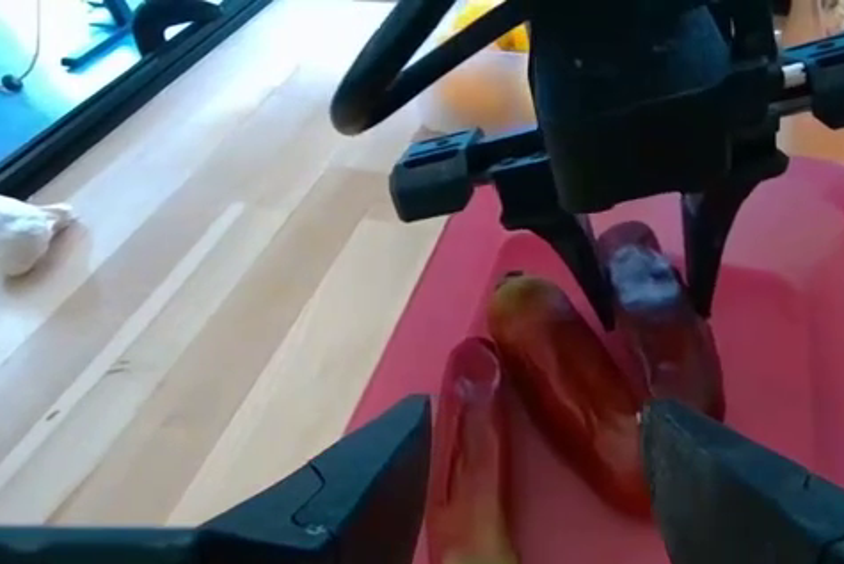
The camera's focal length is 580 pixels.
For the garlic bulb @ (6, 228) to get to the red tray @ (811, 330), it must be dragged across the image to the right.
Vertical direction in the photo, the red tray @ (811, 330) to the garlic bulb: up.
